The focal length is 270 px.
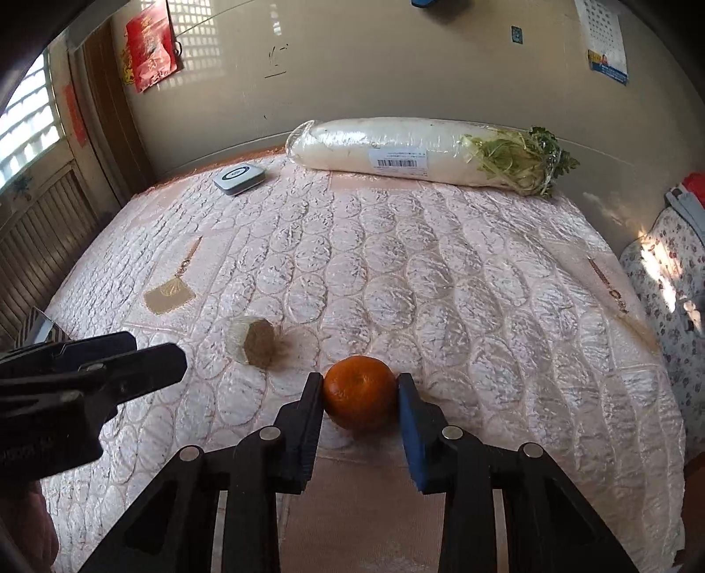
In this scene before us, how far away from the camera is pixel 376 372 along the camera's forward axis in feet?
0.354

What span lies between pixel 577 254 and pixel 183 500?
0.282 metres

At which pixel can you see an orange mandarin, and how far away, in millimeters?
(360, 394), 103 millimeters

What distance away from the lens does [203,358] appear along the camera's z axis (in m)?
0.156

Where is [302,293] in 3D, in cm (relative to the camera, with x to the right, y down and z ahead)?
(-3.5, -1.3, 18.0)

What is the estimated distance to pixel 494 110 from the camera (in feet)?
1.465

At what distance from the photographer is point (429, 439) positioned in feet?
0.241

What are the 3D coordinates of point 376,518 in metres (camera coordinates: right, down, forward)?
(0.010, 0.089, 0.093)

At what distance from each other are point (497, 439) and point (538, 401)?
3.2cm

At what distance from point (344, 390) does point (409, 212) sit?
179mm

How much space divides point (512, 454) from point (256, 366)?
12.8 centimetres

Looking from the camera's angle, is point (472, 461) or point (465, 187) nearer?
point (472, 461)

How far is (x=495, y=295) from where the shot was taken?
0.158 m

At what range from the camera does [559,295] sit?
14.5cm

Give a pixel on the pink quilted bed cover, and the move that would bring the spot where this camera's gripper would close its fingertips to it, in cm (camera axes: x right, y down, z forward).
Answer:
[440,286], offset (5.4, -5.4, 3.9)

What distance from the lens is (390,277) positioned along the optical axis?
180mm

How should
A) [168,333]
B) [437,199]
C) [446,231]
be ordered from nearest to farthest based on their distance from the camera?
[168,333] → [446,231] → [437,199]

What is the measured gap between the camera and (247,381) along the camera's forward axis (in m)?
0.144

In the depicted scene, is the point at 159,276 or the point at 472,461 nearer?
the point at 472,461
